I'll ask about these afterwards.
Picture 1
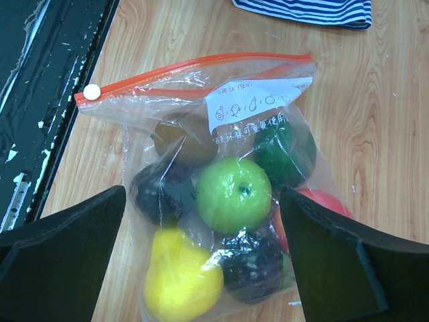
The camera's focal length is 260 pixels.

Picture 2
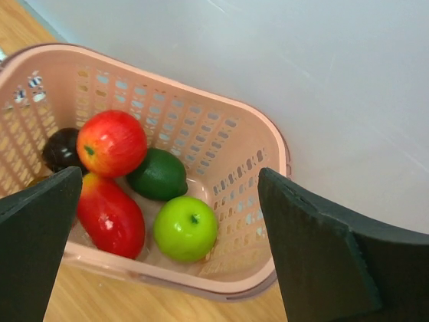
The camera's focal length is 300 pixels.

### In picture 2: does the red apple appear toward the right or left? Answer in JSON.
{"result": "left"}

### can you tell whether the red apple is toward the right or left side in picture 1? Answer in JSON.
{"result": "right"}

